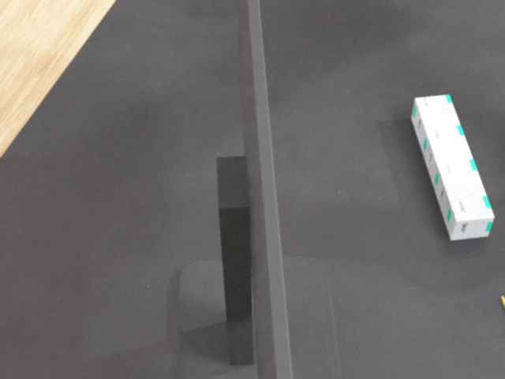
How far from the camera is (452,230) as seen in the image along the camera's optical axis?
101.0 cm

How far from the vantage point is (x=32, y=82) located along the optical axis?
2.110 meters

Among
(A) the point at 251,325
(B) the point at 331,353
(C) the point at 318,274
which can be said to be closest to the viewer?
(A) the point at 251,325

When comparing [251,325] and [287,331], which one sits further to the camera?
[251,325]

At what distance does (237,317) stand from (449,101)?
0.449 metres

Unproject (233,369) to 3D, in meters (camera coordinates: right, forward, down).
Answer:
(-0.020, 0.910, 0.188)

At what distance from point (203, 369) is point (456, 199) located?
13.90 inches

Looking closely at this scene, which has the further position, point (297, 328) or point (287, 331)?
point (297, 328)

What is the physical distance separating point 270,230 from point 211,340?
0.526 m

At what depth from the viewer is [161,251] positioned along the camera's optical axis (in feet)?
3.338

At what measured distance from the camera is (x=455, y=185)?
1.023m

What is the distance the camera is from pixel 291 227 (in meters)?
1.037

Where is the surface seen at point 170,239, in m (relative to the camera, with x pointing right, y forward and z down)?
(-0.098, 1.028, 0.059)

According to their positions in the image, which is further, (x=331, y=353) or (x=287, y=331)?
(x=331, y=353)

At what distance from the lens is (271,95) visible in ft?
3.861

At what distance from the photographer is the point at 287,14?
1.281 m

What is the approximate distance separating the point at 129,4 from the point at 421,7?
0.435 m

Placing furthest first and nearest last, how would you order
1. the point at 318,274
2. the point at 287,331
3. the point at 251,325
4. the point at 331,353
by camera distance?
1. the point at 318,274
2. the point at 331,353
3. the point at 251,325
4. the point at 287,331

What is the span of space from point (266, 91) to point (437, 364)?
0.529m

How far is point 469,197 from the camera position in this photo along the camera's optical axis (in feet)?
3.322

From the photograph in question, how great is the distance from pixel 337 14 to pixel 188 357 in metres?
0.597

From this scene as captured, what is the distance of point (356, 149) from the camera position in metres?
1.113

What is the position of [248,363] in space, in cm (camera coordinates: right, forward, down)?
(-0.4, 91.1, 18.2)
